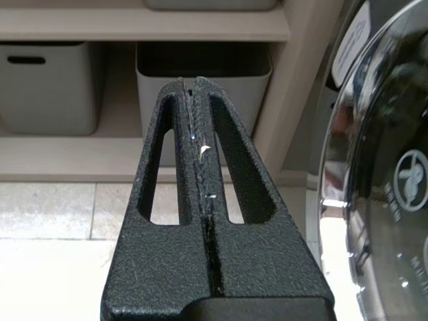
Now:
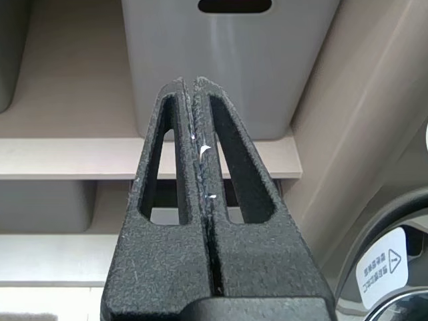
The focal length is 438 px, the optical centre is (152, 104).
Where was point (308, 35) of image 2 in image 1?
out of view
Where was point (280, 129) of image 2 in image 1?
[270, 1]
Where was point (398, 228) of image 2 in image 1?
[365, 4]
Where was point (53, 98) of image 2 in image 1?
out of view
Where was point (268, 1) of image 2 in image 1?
out of view
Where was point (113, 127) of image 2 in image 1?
[122, 3]
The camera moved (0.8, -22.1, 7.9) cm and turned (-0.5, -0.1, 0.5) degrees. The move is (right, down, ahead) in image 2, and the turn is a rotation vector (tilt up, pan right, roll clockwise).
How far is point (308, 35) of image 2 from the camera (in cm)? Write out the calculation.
Match in image 1: out of view, so can't triangulate
Estimated depth ≈ 49.9 cm
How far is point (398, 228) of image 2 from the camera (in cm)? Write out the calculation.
Match in image 1: (365, 4)
Lens distortion: small
With the camera's turn undone = (365, 4) rotated by (0.5, 0.1, -0.5) degrees = (365, -2)
Parallax in y = -2 - 228 = -230 px
Pixels from centre = -2 - 104 = -106 px
Depth = (focal length × move down - pixels from centre × move ahead) / parallax = (438 × (-22.1) - (-106) × 7.9) / (-230) = (-9679.8 - (-837.4)) / (-230) = -8842.4 / (-230) = 38.4 cm
